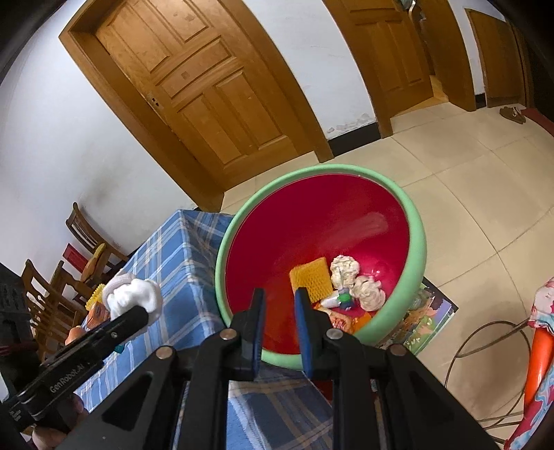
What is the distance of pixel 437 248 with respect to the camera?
0.607 meters

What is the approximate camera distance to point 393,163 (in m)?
0.961

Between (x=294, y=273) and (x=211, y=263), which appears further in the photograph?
(x=294, y=273)

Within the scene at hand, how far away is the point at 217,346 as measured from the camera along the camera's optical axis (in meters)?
0.072

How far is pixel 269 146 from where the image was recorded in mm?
1387

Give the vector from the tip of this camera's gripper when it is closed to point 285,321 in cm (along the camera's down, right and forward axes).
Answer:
(9.9, 1.3, 20.7)

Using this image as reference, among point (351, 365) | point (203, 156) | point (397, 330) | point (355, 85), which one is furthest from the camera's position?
point (203, 156)

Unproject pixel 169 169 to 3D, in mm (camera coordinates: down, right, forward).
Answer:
(-462, -705, 1204)

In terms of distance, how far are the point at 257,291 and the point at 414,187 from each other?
0.986m

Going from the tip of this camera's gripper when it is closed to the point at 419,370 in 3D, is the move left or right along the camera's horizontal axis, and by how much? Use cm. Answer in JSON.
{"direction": "right", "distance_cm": 4.9}

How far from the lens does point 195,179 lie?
4.494 ft

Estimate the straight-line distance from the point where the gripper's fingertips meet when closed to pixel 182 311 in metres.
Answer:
0.147

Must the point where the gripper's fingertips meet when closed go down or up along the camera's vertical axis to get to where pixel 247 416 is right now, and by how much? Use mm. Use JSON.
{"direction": "down", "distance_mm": 95}

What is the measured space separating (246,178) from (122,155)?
37.62 inches

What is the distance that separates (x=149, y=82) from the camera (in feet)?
3.054

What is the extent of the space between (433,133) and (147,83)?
6.223 feet

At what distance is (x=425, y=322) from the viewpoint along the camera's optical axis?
0.987 ft

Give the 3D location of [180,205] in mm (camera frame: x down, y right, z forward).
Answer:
(-256, -713, 1449)

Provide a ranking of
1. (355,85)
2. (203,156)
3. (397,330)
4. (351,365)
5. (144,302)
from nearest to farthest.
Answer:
(351,365) → (144,302) → (397,330) → (355,85) → (203,156)

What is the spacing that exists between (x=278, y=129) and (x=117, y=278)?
1.394 metres

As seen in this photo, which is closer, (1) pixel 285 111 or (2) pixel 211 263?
(2) pixel 211 263

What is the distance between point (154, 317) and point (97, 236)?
191.3cm

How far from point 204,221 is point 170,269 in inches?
8.09

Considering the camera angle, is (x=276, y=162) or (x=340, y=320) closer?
(x=340, y=320)

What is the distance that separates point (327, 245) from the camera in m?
0.384

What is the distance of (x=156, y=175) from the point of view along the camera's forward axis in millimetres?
1234

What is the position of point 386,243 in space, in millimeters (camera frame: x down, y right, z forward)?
(5, 180, 317)
